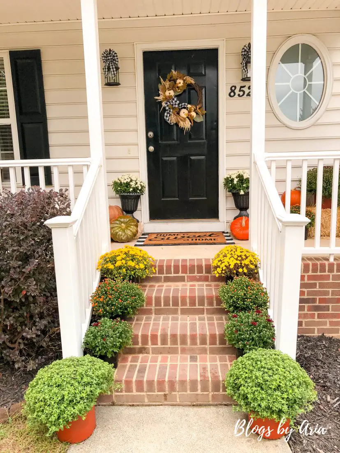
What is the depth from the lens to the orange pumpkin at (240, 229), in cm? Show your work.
Edge pixels: (240, 216), (240, 240)
True size parallel to the image plane ≈ 27.3 cm
Size in pixels = 240 − 216 = 24 px
Focal length ≈ 360 px
Depth = focal length × true size ÷ size in pixels = 360 × 27.3 ÷ 24 = 409.5 cm
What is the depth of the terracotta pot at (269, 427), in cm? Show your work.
Edge pixels: (249, 425), (288, 430)
True size parallel to the image plane ≈ 22.1 cm
Size in pixels = √((288 − 249)² + (430 − 425)²) = 39 px
Depth = focal length × true size ÷ size in pixels = 360 × 22.1 ÷ 39 = 204.0 cm
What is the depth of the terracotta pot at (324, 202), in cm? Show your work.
Edge pixels: (313, 199), (331, 204)
True size parallel to the image plane ≈ 19.8 cm
Size in pixels = √((331 − 313)² + (204 − 199)²) = 19 px
Depth = focal length × true size ÷ size in pixels = 360 × 19.8 ÷ 19 = 375.2 cm
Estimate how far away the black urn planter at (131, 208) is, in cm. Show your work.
Edge pixels: (137, 193), (137, 222)
True size parallel to the image plane ≈ 34.7 cm
Size in pixels = 222 − 193 = 29 px
Depth = focal length × true size ÷ size in pixels = 360 × 34.7 ÷ 29 = 430.8 cm
